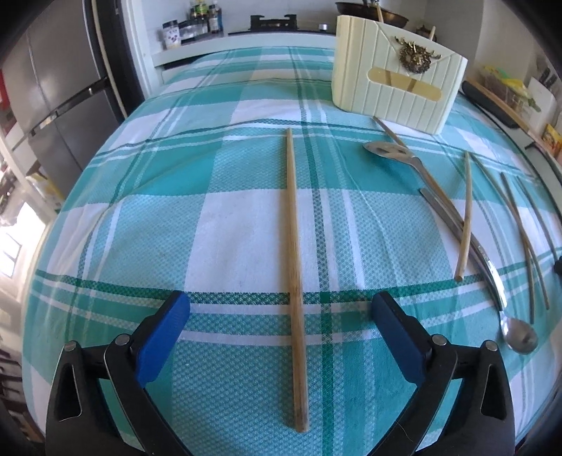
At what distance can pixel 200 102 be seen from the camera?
249 mm

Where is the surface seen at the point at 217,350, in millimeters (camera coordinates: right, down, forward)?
(-31, 60, 95)

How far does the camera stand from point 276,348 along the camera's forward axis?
0.097 meters

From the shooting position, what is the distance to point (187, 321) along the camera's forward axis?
103 millimetres

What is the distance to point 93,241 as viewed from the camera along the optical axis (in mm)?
129

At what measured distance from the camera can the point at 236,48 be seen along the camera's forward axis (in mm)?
474

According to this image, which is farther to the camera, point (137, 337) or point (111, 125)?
point (111, 125)

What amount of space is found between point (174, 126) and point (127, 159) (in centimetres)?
6.9

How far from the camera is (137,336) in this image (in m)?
0.065

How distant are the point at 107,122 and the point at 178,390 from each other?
36.88 inches

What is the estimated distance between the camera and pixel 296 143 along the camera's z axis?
18.5 centimetres

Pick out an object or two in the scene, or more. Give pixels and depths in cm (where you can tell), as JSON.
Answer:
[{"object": "cream utensil holder", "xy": [397, 75], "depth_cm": 16.5}, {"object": "slotted spoon", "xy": [390, 152], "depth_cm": 16.9}, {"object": "wooden chopstick", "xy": [294, 267], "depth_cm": 12.1}, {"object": "long spoon", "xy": [492, 269]}, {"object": "fridge", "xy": [59, 98]}]

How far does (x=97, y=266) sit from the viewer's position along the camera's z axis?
118mm

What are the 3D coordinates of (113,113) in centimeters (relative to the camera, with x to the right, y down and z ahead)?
(-61.8, -44.5, 54.0)

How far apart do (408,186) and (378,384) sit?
5.95 inches

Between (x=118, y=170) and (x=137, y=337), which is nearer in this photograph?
(x=137, y=337)

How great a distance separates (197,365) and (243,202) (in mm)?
107

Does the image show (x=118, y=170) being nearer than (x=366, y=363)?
No
